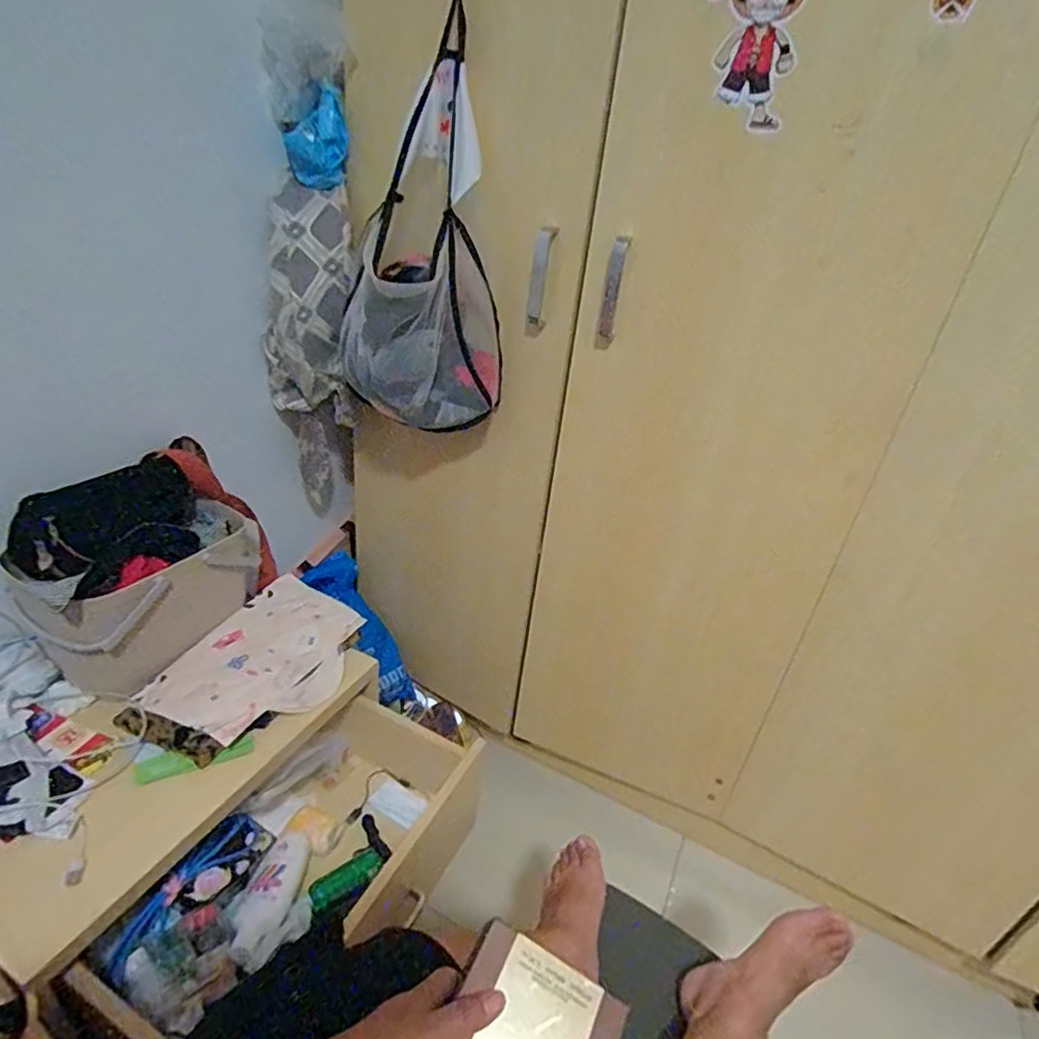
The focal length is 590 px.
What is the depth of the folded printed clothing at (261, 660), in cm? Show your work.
Edge pixels: (133, 706), (363, 619)
Actual span ≈ 35.1 cm
Span in the image = sqrt((363 - 133)^2 + (706 - 619)^2) = 246 px
Distance = focal length * actual span / span in the image = 590 * 35.1 / 246 = 84.2 cm
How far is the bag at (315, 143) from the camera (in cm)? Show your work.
Edge pixels: (319, 83), (338, 187)
Actual span ≈ 16.3 cm
Span in the image = sqrt((338 - 319)^2 + (187 - 83)^2) = 106 px
Distance = focal length * actual span / span in the image = 590 * 16.3 / 106 = 90.7 cm
